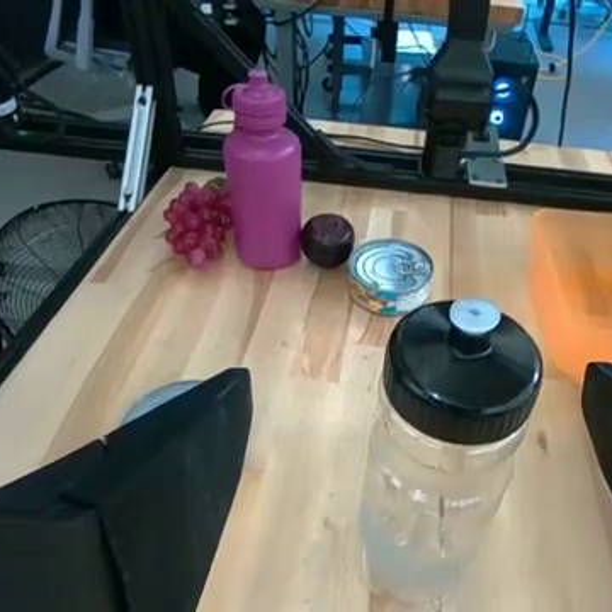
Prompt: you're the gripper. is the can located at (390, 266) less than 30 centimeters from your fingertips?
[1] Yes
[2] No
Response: 2

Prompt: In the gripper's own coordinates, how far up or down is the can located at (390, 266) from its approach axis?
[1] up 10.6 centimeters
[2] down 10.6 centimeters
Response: 2

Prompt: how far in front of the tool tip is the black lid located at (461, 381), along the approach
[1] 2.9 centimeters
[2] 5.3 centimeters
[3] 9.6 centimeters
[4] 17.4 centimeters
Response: 3

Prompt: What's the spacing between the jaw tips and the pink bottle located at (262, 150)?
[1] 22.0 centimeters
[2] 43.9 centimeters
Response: 2

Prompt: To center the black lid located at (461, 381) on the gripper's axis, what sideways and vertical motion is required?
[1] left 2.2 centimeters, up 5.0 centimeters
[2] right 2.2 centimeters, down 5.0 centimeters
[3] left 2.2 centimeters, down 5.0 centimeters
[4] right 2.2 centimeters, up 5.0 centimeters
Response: 2

